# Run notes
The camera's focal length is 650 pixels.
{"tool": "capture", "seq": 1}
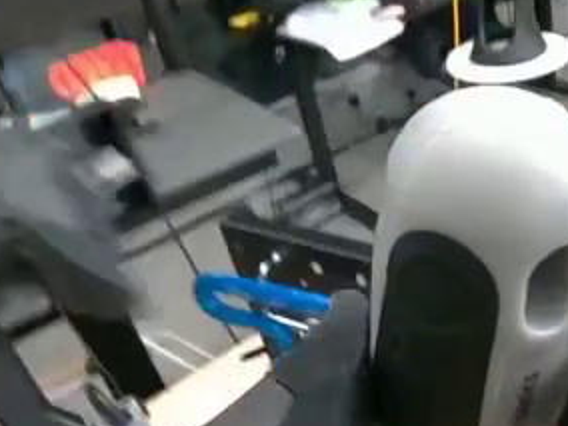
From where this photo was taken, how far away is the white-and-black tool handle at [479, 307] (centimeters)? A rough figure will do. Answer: 7 centimetres
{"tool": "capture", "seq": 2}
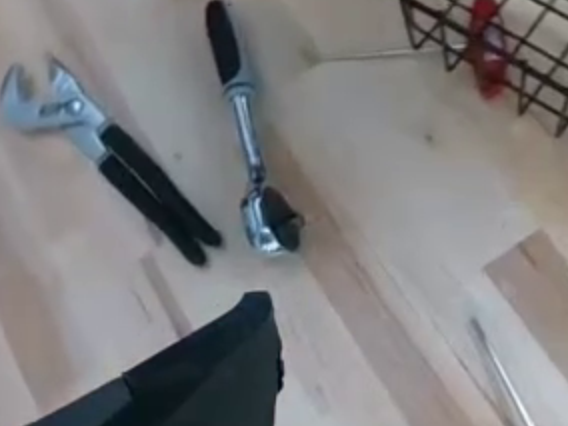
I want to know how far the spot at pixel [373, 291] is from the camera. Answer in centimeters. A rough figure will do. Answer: 39 centimetres
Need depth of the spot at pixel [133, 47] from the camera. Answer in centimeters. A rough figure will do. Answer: 49 centimetres
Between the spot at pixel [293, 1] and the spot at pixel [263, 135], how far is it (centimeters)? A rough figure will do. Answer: 11 centimetres
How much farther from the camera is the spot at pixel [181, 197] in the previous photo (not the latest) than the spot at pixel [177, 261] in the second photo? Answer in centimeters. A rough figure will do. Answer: 55 centimetres
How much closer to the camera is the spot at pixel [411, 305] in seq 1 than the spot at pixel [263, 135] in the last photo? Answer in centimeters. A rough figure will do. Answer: 36 centimetres
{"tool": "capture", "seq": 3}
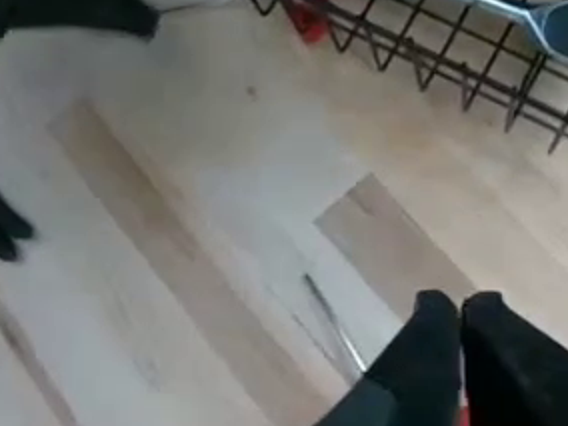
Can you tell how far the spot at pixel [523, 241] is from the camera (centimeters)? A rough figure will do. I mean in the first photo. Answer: 7 centimetres
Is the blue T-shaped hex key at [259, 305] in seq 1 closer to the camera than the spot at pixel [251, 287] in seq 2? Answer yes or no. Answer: yes
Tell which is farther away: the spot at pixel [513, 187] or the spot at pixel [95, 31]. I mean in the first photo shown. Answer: the spot at pixel [95, 31]
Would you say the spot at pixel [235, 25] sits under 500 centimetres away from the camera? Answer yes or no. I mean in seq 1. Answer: yes
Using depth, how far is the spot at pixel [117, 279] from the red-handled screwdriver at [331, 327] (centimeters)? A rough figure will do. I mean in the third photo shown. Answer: 13 centimetres
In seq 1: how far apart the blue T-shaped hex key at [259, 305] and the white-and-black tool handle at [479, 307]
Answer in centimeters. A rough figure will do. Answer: 23 centimetres
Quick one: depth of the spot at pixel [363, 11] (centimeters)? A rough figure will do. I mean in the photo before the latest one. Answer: 46 centimetres
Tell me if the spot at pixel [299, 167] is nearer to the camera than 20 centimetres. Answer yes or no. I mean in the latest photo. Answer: no
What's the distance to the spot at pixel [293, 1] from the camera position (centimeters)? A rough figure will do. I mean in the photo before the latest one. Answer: 47 centimetres
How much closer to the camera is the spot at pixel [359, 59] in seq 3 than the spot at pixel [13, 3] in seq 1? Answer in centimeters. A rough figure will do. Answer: 257 centimetres
